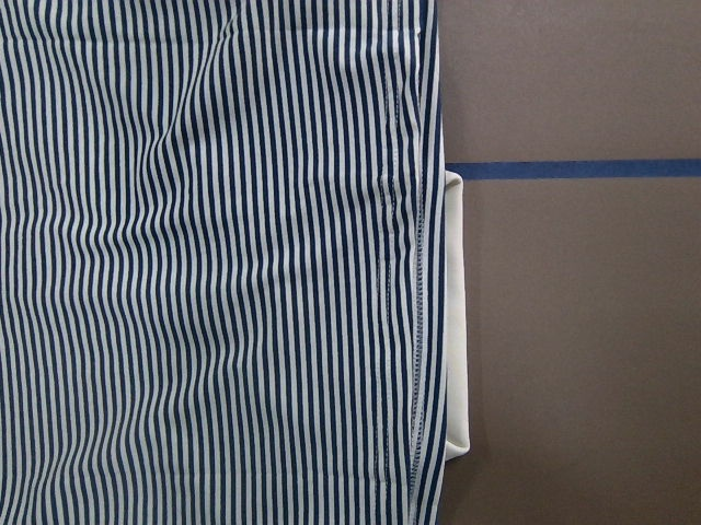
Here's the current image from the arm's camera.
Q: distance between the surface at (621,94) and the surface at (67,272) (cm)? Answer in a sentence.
Measured in 3D, the distance from the surface at (621,94) to the surface at (67,272) is 33.8 cm.
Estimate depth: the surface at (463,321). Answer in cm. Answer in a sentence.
The distance between the lens and the surface at (463,321) is 28.9 cm.
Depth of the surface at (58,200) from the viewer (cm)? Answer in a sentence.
The distance between the lens and the surface at (58,200) is 30.7 cm.
